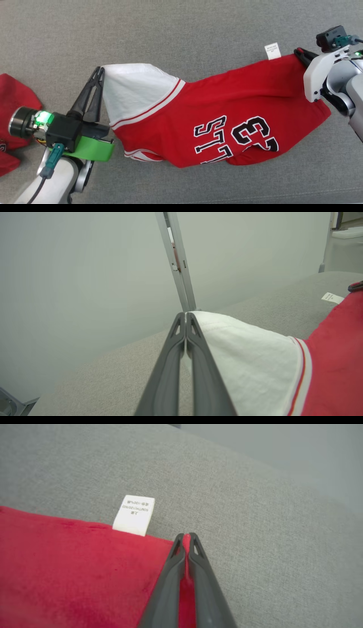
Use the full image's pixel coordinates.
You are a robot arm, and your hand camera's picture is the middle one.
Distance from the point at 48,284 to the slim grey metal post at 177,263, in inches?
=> 20.8 inches
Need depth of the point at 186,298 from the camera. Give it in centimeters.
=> 71.6 centimeters
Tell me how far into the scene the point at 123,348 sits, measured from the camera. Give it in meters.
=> 0.390 meters
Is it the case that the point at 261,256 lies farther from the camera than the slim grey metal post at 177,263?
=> yes
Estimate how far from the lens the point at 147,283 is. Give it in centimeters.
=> 62.8 centimeters
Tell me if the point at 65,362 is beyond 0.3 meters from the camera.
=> yes
